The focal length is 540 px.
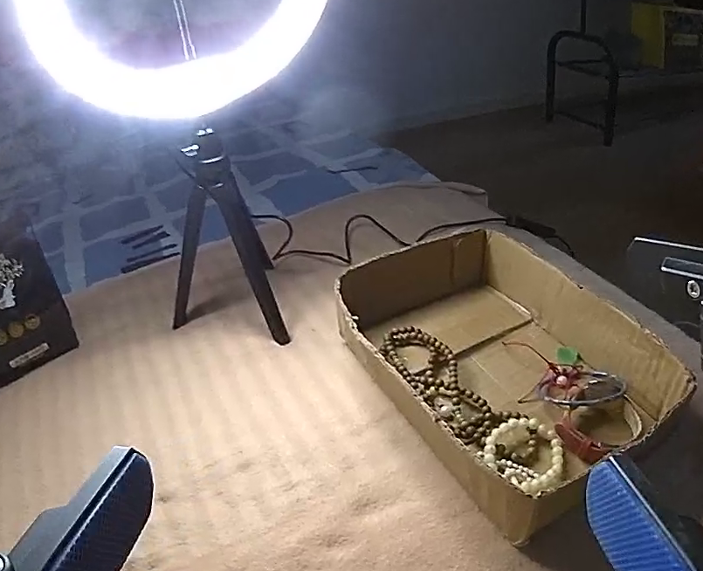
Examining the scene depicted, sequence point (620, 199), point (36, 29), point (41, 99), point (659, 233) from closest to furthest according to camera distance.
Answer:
point (36, 29) < point (41, 99) < point (659, 233) < point (620, 199)

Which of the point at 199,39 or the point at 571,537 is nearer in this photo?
the point at 571,537

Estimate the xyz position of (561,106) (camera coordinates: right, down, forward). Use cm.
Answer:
(86.8, -75.1, 203.4)

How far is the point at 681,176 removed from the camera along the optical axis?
4.809 feet

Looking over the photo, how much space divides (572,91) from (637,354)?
2064 millimetres

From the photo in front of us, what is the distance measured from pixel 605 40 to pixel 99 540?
2.128m

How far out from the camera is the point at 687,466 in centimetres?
31.6

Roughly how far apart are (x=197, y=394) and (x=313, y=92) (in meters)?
1.545

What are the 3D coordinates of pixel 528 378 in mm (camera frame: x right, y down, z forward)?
(141, 73, 406)

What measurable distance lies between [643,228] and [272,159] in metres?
0.935

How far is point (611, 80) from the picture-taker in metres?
1.587

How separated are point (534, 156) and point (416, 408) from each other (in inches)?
60.10

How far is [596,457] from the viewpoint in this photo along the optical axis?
12.68 inches

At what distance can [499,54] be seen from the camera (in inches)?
77.49

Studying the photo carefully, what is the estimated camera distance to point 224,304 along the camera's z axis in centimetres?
54.7

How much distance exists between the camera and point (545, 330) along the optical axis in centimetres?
45.2

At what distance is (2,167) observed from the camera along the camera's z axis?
3.148ft

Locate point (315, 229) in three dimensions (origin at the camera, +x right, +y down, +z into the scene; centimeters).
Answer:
(-4.4, -7.0, 65.9)

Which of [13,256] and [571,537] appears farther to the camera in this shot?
[13,256]

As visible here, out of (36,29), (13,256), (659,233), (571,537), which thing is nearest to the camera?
(571,537)

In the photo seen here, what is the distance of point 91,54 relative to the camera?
36.1 cm

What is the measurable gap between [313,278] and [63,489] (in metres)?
0.328

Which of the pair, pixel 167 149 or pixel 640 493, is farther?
pixel 167 149
